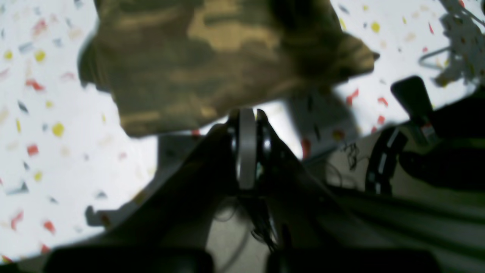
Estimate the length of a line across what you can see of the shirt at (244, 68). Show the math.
Physical size ≈ 25.7 cm
Endpoints: (96, 68), (373, 68)
Size in the image = 373 - 96 = 277 px
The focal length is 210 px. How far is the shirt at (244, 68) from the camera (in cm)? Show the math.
Depth = focal length * physical size / size in the image = 210 * 25.7 / 277 = 19.5 cm
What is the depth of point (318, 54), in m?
0.199
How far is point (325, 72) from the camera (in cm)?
19.7
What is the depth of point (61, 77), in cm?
17.7
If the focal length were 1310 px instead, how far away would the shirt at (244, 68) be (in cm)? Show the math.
Depth = focal length * physical size / size in the image = 1310 * 25.7 / 277 = 121.5 cm
